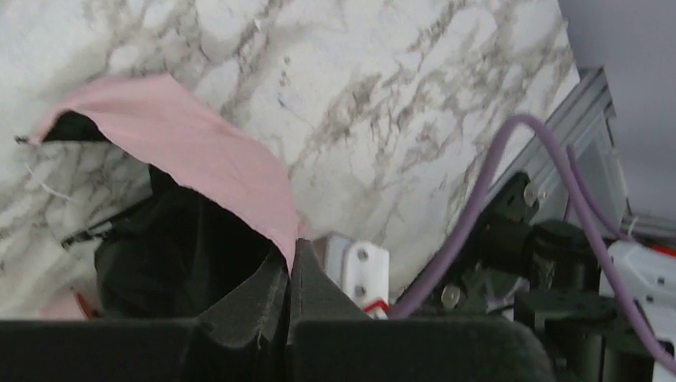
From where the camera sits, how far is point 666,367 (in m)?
0.249

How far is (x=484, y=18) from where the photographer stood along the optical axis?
477 mm

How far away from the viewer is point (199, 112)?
269 mm

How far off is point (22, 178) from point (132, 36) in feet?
0.390

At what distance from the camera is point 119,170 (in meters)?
0.288

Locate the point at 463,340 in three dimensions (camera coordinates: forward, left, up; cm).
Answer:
(3.4, -1.0, -1.2)

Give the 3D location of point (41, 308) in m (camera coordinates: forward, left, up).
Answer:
(0.270, 0.201, -0.079)

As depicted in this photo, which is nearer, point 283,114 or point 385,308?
point 385,308

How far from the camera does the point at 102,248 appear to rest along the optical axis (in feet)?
0.909

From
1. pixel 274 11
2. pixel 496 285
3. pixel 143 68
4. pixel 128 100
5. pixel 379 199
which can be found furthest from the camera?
pixel 496 285

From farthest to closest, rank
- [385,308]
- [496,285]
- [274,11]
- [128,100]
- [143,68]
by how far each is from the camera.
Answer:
1. [496,285]
2. [274,11]
3. [143,68]
4. [128,100]
5. [385,308]

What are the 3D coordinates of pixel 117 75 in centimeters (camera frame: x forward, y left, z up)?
(27.9, 15.2, 7.9)

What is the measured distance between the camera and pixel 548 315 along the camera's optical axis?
0.278m

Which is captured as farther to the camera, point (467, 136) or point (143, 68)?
point (467, 136)

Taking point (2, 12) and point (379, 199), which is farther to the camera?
point (379, 199)

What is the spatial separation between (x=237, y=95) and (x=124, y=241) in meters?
0.139

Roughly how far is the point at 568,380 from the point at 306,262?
21.7 cm

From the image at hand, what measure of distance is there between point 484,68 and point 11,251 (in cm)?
48.0

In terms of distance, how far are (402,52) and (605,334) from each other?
0.291m

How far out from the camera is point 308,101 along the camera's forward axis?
36.6cm

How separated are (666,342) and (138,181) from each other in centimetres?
35.4

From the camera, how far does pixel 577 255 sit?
15.74 inches

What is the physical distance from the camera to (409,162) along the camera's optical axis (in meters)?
0.444
